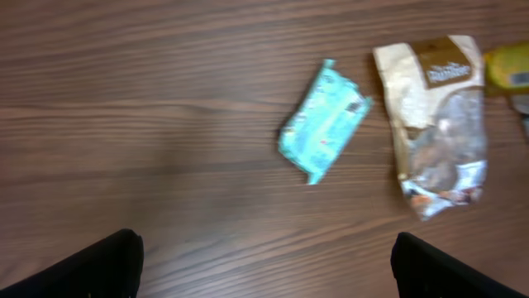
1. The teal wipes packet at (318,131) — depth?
0.302 m.
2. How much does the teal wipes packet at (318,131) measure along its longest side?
0.117 m.
